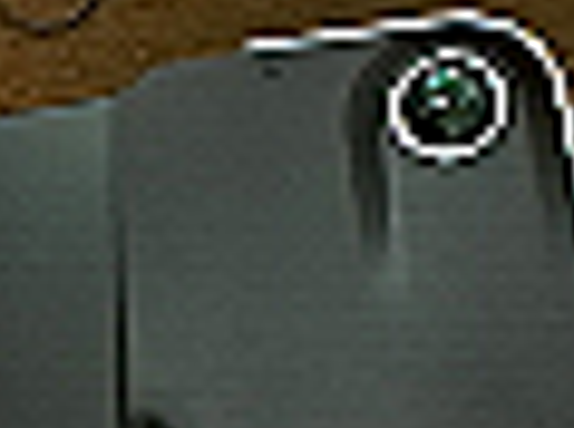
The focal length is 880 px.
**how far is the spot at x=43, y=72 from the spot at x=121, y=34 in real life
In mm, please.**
Looks like 78 mm.

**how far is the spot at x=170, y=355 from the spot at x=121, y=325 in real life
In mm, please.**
Looks like 36 mm.

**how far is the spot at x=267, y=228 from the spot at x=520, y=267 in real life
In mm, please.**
Looks like 119 mm.

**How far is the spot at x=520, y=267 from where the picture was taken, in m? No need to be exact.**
Roughly 0.42 m.

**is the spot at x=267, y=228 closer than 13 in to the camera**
no

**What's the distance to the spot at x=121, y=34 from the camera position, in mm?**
Somewhere near 767 mm.

